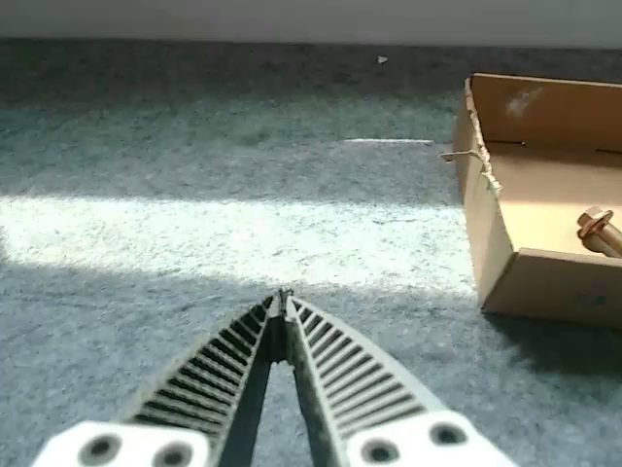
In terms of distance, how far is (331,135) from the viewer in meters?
0.331

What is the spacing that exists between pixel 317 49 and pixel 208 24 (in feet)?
0.349

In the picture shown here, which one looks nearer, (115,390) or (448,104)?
(115,390)

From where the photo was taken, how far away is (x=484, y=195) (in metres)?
0.231

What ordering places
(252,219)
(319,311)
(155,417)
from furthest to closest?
(252,219) → (319,311) → (155,417)

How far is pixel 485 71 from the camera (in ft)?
1.299

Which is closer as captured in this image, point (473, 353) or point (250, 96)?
point (473, 353)

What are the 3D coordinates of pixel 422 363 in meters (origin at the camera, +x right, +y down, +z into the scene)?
(0.053, 0.062, 0.210)

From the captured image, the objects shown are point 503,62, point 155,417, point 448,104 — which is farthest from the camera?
point 503,62

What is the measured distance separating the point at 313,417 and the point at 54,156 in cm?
30.0

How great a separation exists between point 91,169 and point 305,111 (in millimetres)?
164

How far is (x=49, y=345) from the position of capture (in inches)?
8.46

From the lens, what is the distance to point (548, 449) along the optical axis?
185 mm

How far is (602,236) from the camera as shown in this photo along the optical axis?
248 millimetres

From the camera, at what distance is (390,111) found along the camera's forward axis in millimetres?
354

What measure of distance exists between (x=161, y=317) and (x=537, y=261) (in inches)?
7.13

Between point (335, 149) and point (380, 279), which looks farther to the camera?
point (335, 149)

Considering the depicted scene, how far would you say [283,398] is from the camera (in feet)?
0.650

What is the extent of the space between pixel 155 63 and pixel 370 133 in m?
0.214

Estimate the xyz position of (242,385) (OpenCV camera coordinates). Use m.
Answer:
(-0.014, 0.032, 0.092)

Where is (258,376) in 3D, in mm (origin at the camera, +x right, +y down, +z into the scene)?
(-13, 34, 105)

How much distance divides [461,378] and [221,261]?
0.139 m

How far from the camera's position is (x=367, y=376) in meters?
0.094
